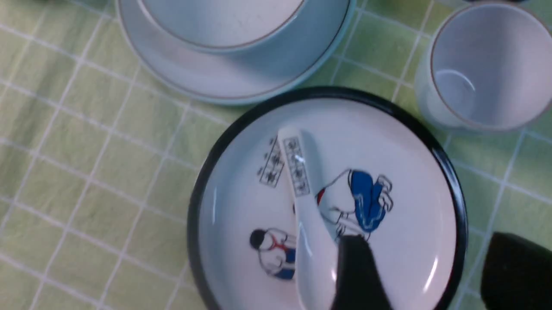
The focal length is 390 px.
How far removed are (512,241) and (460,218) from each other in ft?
0.576

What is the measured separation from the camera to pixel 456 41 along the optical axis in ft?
0.864

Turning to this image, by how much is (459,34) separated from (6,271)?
1.207 ft

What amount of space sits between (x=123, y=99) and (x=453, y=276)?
0.886 feet

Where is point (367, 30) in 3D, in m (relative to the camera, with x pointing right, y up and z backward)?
(0.063, 0.099, -0.296)

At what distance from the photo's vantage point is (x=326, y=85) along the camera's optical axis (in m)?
0.294

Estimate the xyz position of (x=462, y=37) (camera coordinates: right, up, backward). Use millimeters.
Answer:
(117, 82, -258)

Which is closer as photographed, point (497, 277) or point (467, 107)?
point (497, 277)

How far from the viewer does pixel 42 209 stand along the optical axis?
30.1cm

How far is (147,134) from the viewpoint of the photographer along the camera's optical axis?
300 mm

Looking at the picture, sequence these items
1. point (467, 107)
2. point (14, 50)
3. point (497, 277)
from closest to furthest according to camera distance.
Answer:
point (497, 277)
point (467, 107)
point (14, 50)

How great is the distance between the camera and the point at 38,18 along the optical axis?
1.026 ft

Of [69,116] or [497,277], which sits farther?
[69,116]

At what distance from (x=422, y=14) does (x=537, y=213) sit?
166 millimetres

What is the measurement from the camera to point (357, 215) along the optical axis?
0.282 metres

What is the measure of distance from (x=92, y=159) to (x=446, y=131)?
10.49 inches

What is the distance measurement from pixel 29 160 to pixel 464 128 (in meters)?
0.317

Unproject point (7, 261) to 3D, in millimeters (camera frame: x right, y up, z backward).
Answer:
(-211, -76, -300)

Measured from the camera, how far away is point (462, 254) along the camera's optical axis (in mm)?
259

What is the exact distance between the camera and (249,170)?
0.288 m

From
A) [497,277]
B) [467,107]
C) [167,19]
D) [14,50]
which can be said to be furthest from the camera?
[14,50]

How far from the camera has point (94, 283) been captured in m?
0.295

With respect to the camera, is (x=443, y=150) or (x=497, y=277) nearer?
(x=497, y=277)
